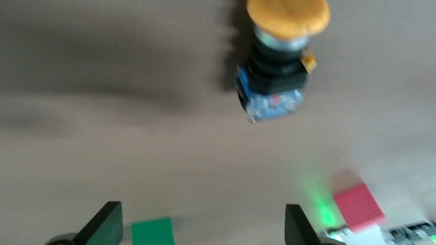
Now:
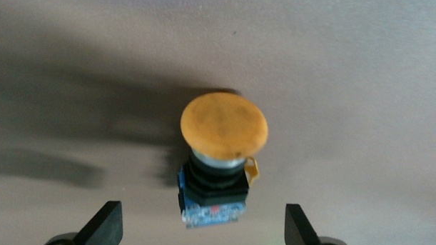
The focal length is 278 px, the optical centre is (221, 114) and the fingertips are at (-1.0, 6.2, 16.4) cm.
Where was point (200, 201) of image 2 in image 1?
[264, 90]
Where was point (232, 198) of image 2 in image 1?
[293, 86]
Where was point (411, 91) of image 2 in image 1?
out of view
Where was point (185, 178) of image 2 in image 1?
[247, 72]
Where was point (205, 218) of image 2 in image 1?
[267, 111]
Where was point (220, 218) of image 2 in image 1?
[280, 110]
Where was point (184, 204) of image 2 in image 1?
[247, 98]
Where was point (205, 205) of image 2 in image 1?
[268, 94]
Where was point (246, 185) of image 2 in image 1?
[305, 71]
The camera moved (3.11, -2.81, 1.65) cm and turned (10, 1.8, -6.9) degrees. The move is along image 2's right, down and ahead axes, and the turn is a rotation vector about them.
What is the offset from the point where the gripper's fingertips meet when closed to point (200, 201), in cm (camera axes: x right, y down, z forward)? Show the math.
In image 1: (264, 90)
Lens distortion: small
With the camera's turn undone = (264, 90) rotated by (-10, -1.8, 6.9) degrees = (255, 143)
Parallax in y = 143 − 201 = -58 px
Pixels from centre = 143 − 114 = 29 px
Depth = (focal length × move down − pixels from centre × move ahead) ÷ parallax = (278 × (-2.81) − 29 × 1.65) ÷ (-58) = (-781.18 − 47.85) ÷ (-58) = -829.03 ÷ (-58) = 14.3 cm
Right of the camera = (x − centre x) × depth ÷ focal length = (200 − 221) × 14.3 ÷ 278 = -1.1 cm
Down from the camera = (y − centre y) × depth ÷ focal length = (201 − 114) × 14.3 ÷ 278 = 4.5 cm
Offset = (right, down, depth) − fingertips = (-1.1, 4.5, 14.3) − (-1.0, 6.2, 16.4) = (-0.1, -1.7, -2.1) cm
Between the fingers? no
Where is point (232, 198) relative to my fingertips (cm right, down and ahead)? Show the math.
In image 1: (293, 86)
Lens distortion: small
With the camera's turn undone = (293, 86) rotated by (-10, -1.8, 6.9) degrees = (284, 143)
Parallax in y = 143 − 198 = -55 px
Pixels from centre = 143 − 114 = 29 px
Depth = (focal length × move down − pixels from centre × move ahead) ÷ parallax = (278 × (-2.81) − 29 × 1.65) ÷ (-55) = (-781.18 − 47.85) ÷ (-55) = -829.03 ÷ (-55) = 15.1 cm
Right of the camera = (x − centre x) × depth ÷ focal length = (232 − 221) × 15.1 ÷ 278 = 0.6 cm
Down from the camera = (y − centre y) × depth ÷ focal length = (198 − 114) × 15.1 ÷ 278 = 4.6 cm
Offset = (right, down, depth) − fingertips = (0.6, 4.6, 15.1) − (-1.0, 6.2, 16.4) = (1.6, -1.6, -1.3) cm
Between the fingers? maybe
